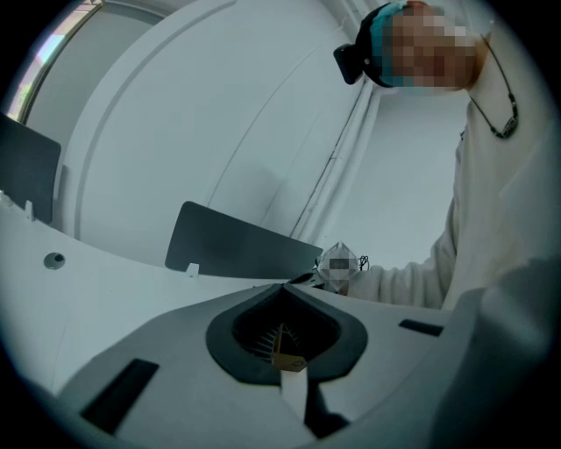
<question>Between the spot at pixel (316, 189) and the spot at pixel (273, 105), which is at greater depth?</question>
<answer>spot at pixel (316, 189)</answer>
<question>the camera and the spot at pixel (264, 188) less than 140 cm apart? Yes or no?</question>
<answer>Yes</answer>
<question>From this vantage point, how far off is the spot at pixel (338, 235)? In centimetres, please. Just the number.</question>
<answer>99.3</answer>
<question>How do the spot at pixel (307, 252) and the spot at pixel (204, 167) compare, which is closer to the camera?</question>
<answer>spot at pixel (204, 167)</answer>
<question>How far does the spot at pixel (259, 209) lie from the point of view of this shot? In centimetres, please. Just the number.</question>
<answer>62.1</answer>
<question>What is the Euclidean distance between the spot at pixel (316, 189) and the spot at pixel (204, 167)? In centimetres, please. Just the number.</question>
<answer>61.8</answer>
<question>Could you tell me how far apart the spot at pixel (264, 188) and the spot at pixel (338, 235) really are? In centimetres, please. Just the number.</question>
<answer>71.3</answer>
